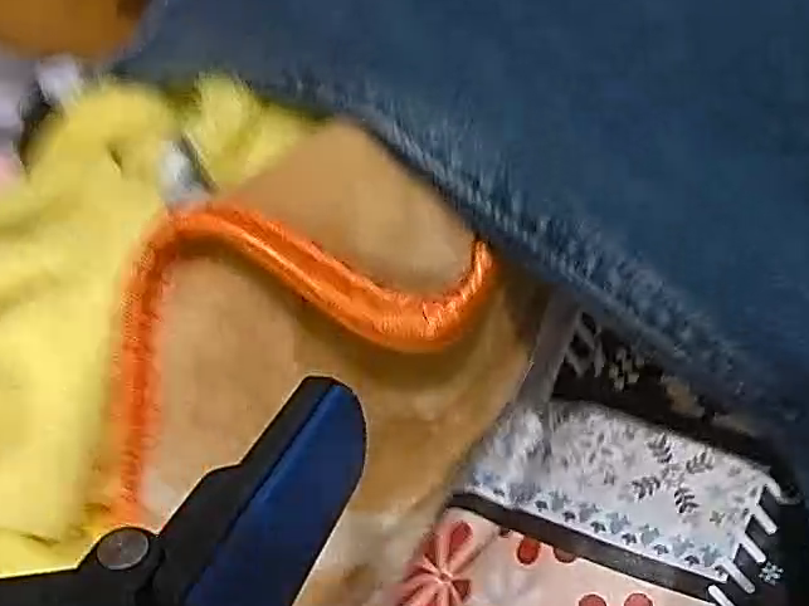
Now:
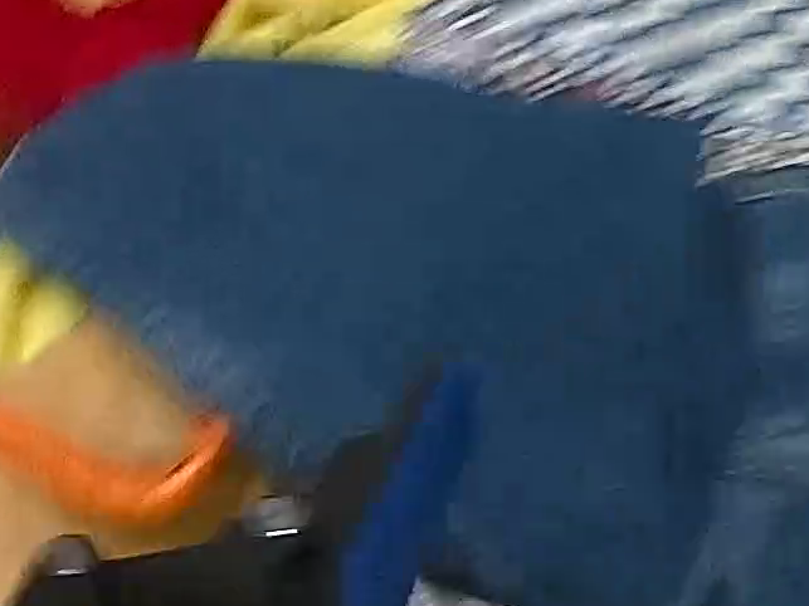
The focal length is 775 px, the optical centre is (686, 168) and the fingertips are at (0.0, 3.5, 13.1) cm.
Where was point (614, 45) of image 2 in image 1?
out of view
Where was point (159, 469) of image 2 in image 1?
[435, 286]
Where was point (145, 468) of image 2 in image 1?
[417, 283]
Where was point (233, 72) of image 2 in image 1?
out of view
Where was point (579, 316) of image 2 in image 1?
out of view
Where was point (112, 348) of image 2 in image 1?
[371, 152]
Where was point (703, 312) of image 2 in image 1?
out of view
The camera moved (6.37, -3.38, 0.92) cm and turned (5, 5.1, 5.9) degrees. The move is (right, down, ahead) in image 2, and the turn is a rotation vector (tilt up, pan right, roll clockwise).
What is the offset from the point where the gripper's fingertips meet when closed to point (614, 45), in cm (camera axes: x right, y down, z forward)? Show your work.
Same point in image 1: out of view, so can't triangulate
Depth ≈ 33.4 cm
Right of the camera = (x − centre x) × depth ÷ focal length = (614 − 686) × 33.4 ÷ 775 = -3.1 cm
Down from the camera = (y − centre y) × depth ÷ focal length = (45 − 168) × 33.4 ÷ 775 = -5.3 cm
From the fingertips = (right, down, depth) − fingertips = (-3.1, -5.3, 33.4) − (0.0, 3.5, 13.1) = (-3.1, -8.8, 20.3) cm
Between the fingers? no
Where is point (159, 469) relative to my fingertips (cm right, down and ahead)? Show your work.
Same point in image 1: (435, 286)
Lens distortion: too large to triangulate
Depth ≈ 15.8 cm
Right of the camera ≈ -13.9 cm
Down from the camera ≈ 8.0 cm
From the fingertips = (right, down, depth) − fingertips = (-13.9, 8.0, 15.8) − (0.0, 3.5, 13.1) = (-13.9, 4.5, 2.7) cm
Between the fingers? no
